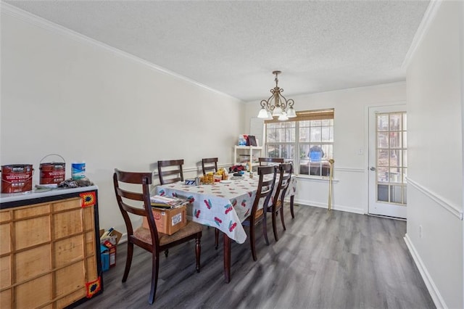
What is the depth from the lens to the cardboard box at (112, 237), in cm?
226.0
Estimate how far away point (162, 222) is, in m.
1.754
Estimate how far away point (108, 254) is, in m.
2.075
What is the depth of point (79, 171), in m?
1.804
